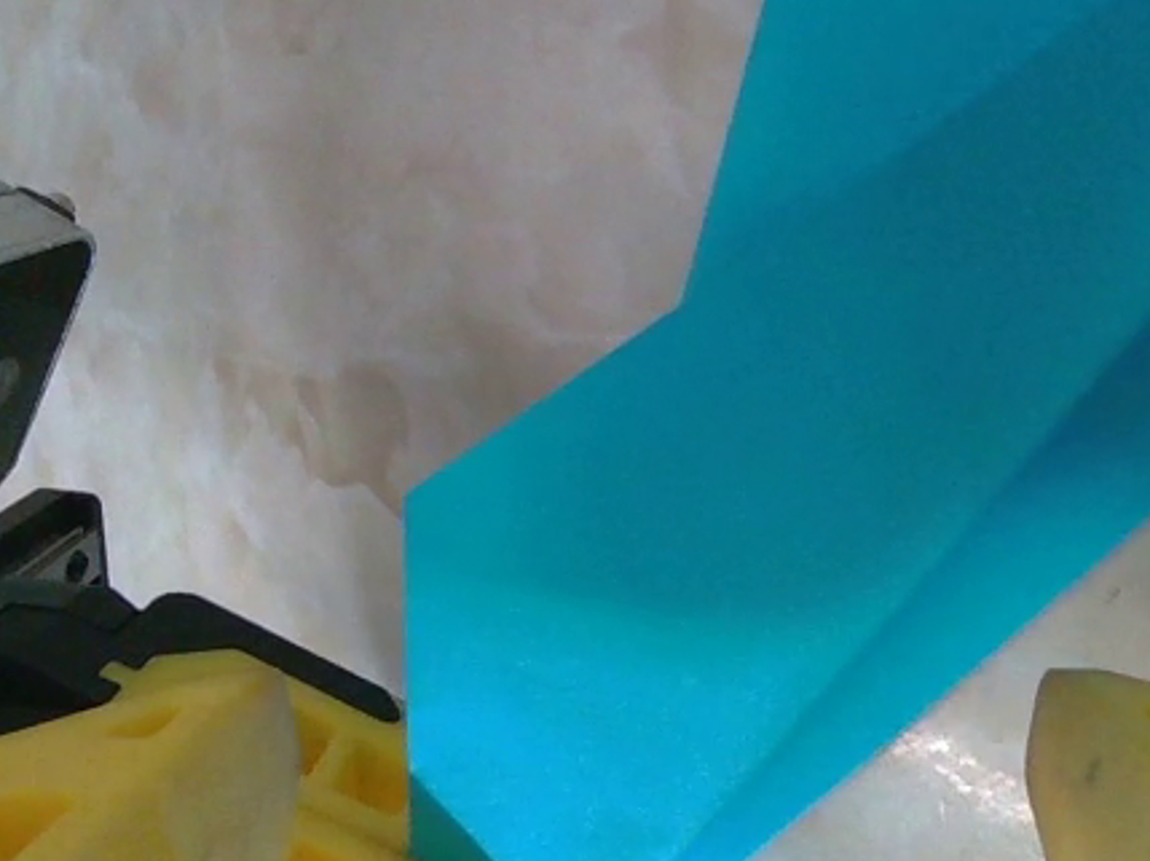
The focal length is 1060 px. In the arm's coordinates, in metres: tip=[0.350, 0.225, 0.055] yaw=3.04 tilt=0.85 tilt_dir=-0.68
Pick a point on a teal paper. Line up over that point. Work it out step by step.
Teal paper: at (722, 561)
Going straight down, the gripper lands at: (799, 666)
Gap right in the image ≈ -0.006 m
Gap up in the image ≈ 0.010 m
Image right, in the arm's axes = (cos(yaw), sin(yaw)) = (cos(3.04), sin(3.04)) = (-0.995, 0.101)
Image up, in the arm's axes = (-sin(yaw), cos(yaw)) = (-0.101, -0.995)
Move = gap right × image right + gap up × image up = -0.006 × (-0.995, 0.101) + 0.010 × (-0.101, -0.995) = (0.005, -0.011) m
Target = tip + move = (0.350, 0.225) + (0.005, -0.011) = (0.355, 0.214) m
Distance to move = √(0.005² + (-0.011)²) = 0.012 m
Already lined up (within 0.02 m)? 0.012 < 0.02, so yes
